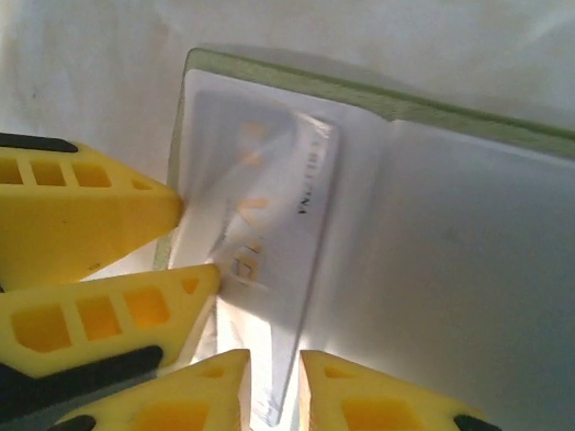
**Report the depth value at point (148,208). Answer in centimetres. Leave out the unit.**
13.3

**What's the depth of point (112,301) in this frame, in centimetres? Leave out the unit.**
9.6

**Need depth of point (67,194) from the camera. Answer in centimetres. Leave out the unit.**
11.5

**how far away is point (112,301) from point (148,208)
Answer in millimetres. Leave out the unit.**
43

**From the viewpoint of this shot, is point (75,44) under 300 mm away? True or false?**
true

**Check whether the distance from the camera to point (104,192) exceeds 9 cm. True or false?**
true

